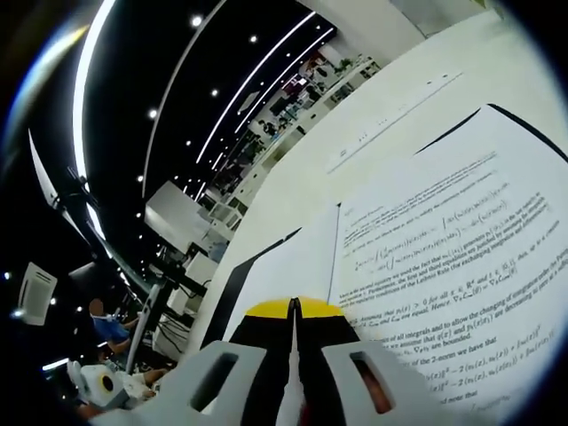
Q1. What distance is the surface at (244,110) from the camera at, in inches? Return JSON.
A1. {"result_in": 200.2}

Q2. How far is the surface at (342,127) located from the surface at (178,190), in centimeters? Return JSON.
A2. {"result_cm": 491.8}

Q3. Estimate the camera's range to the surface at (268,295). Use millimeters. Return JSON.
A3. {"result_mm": 189}

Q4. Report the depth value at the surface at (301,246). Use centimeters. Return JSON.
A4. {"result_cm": 20.3}

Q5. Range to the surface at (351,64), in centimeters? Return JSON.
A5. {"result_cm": 364.7}

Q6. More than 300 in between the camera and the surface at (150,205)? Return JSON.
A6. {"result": false}

